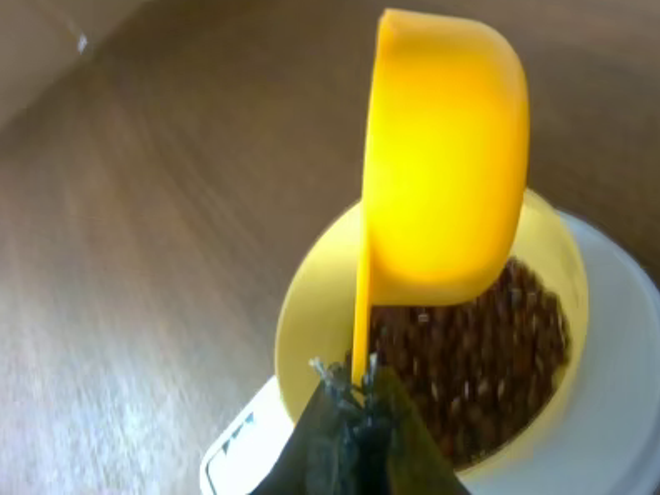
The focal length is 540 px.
<question>Work out how the tool tip must move in its own frame to touch the yellow plastic scoop at (445, 167).
a) 1.6 cm to the right, 3.0 cm up, 3.2 cm forward
b) 1.6 cm to the right, 3.0 cm down, 3.2 cm forward</question>
<answer>a</answer>
<question>What advance is still needed to bring the fingertips level with the bowl at (315, 319)?
a) 11.5 cm
b) 23.0 cm
c) 5.7 cm</question>
<answer>a</answer>
<question>is the bowl at (315, 319) more right than the gripper fingers
a) No
b) Yes</question>
<answer>a</answer>
